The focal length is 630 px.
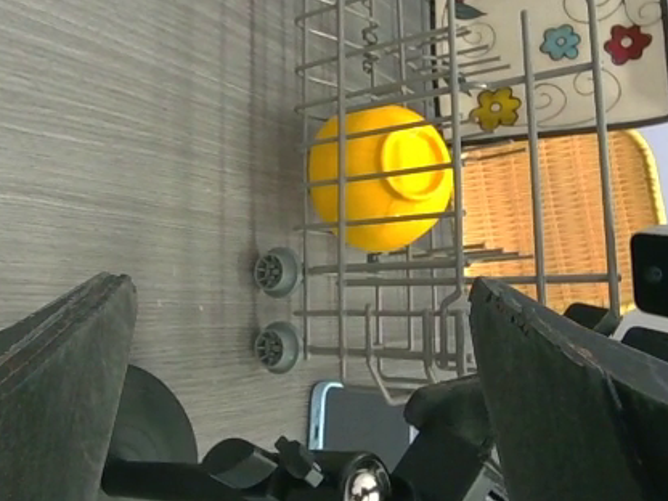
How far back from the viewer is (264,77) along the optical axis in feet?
1.571

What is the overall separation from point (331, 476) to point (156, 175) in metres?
0.242

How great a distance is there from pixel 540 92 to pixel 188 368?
418 mm

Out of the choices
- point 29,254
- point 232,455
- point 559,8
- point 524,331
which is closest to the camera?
point 524,331

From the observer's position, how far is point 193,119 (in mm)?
414

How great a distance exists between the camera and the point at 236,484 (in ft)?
0.706

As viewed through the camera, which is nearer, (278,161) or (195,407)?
(195,407)

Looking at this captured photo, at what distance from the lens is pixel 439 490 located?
21.8 cm

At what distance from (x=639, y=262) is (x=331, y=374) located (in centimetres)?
28.0

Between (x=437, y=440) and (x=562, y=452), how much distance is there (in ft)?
0.448

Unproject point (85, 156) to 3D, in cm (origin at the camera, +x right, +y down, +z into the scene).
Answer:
(-13.9, -5.2, 34.4)

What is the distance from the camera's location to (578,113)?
58.3 centimetres

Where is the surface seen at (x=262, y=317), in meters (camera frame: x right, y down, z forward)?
(-0.052, 0.048, 0.459)

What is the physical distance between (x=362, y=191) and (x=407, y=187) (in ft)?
0.100

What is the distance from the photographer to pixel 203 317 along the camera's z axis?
0.411 meters

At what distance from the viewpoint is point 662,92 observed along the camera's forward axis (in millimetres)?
551

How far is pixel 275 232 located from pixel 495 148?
11.13 inches

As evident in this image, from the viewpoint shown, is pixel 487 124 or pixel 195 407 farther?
pixel 487 124

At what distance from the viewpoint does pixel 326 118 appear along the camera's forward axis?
21.27 inches

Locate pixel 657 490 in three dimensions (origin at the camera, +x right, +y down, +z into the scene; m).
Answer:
(0.036, 0.027, 0.073)

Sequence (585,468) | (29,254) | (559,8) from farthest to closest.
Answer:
(559,8) → (29,254) → (585,468)

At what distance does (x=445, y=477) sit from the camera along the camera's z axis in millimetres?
220

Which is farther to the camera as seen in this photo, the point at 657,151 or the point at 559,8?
the point at 657,151
